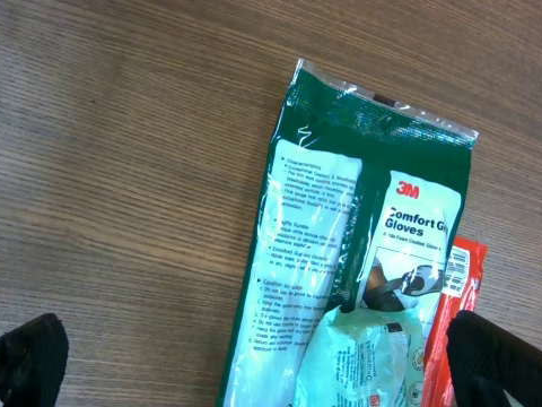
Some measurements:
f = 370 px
Input: Along the tool's pointing axis, how far past the tip is the package @ (368,167)?
A. 3.4 cm
B. 6.6 cm
C. 12.9 cm
Output: C. 12.9 cm
Input: Is the gripper's aim off the package @ (368,167) by no more than 3.6 cm?
A. Yes
B. No
Output: B. No
